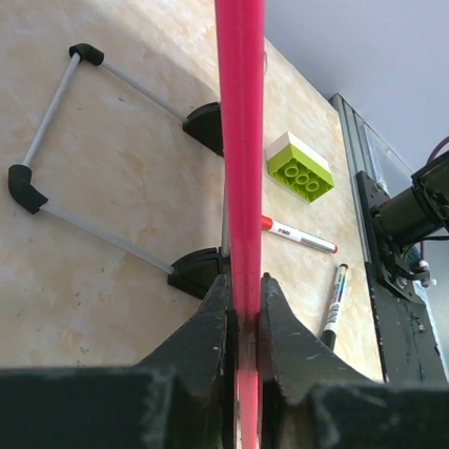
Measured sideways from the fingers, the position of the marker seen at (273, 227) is 2.3 cm to the right.
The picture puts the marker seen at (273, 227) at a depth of 38.1 cm.
